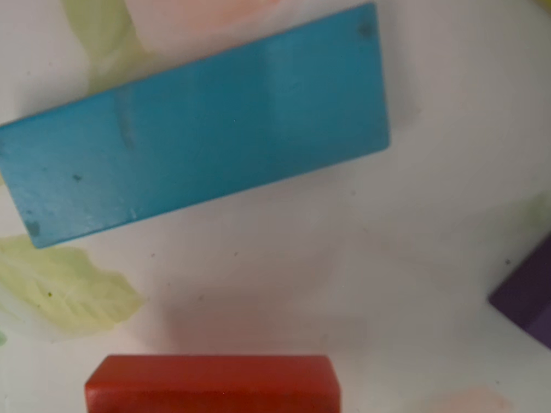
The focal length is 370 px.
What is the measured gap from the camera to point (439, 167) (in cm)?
10.8

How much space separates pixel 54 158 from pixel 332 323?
0.091m

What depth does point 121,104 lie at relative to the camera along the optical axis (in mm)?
79

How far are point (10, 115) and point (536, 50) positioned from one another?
133 mm

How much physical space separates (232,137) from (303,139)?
0.017m

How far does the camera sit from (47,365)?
0.367 feet

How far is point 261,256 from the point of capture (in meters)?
0.109

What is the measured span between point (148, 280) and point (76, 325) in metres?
0.029

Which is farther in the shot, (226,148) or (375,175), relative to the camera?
(375,175)

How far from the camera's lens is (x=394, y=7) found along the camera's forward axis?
0.094 metres

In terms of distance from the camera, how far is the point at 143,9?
8.5 cm

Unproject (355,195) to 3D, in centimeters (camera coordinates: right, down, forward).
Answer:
(2.1, -0.3, 10.7)

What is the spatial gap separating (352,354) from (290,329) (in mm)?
22

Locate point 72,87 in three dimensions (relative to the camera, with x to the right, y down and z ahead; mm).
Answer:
(-52, -28, 88)

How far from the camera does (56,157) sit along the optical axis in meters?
0.080

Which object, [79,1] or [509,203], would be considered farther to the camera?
[509,203]

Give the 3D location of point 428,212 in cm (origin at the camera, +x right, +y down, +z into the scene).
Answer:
(4.1, 0.2, 11.2)

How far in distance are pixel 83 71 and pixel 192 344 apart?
0.268ft

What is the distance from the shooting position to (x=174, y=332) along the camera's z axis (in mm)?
114

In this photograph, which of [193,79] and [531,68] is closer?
[193,79]

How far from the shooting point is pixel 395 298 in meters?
0.119
